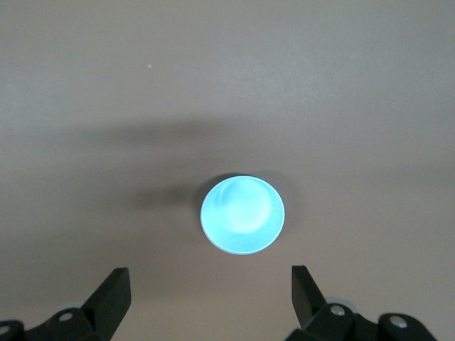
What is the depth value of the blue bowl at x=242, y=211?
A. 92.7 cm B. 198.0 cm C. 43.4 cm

C

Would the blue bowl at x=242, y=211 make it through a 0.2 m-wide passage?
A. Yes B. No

A

